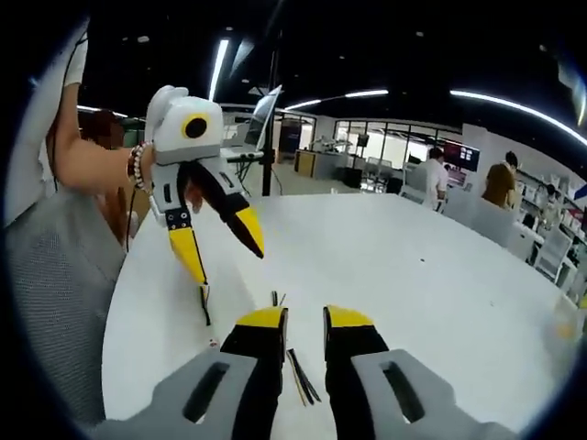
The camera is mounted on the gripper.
What is the depth value of the surface at <239, 231>?
[A] 17.5 cm
[B] 24.6 cm
[C] 48.8 cm
[D] 34.6 cm
[A]

What is the depth value of the surface at <211, 83>?
[A] 361.7 cm
[B] 727.1 cm
[A]

What is the depth value of the surface at <387, 340>?
[A] 4.0 cm
[B] 6.8 cm
[C] 19.2 cm
[D] 11.4 cm
[C]

What is the depth value of the surface at <420, 210>?
[A] 30.0 cm
[B] 18.4 cm
[C] 49.0 cm
[D] 79.8 cm
[D]

What is the depth value of the surface at <419, 131>?
[A] 448.0 cm
[B] 773.1 cm
[C] 259.6 cm
[A]

